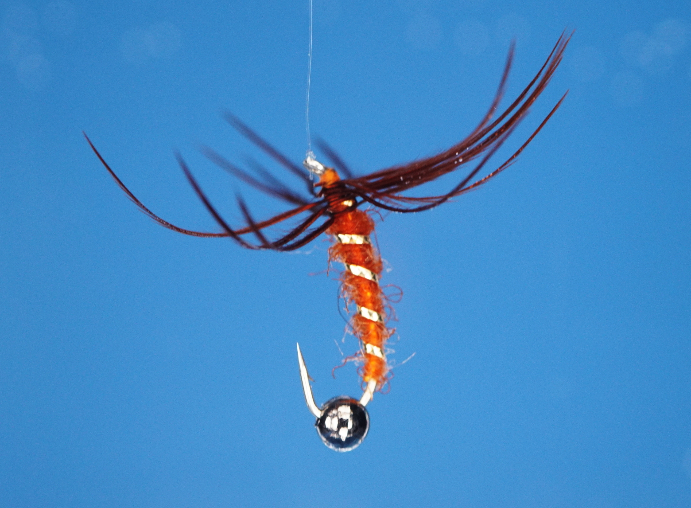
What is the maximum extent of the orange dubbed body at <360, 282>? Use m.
~0.012 metres.

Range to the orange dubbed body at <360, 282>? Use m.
~0.053 metres.

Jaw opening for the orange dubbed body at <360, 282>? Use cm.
~0.2 centimetres.

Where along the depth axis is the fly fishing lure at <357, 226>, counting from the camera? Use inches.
~2.0 inches.

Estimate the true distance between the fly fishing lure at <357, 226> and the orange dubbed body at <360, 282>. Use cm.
~0.3 centimetres.

